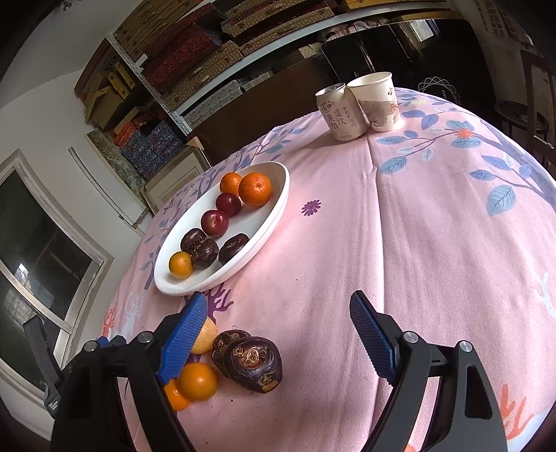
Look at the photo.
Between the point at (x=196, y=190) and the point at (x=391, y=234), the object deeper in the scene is the point at (x=196, y=190).
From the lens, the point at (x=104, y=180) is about 1111 mm away.
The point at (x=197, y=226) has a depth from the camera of 386 mm.
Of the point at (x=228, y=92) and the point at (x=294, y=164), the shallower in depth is the point at (x=294, y=164).
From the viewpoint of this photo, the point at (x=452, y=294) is 104 mm away.
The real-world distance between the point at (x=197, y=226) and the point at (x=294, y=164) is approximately 211 mm.
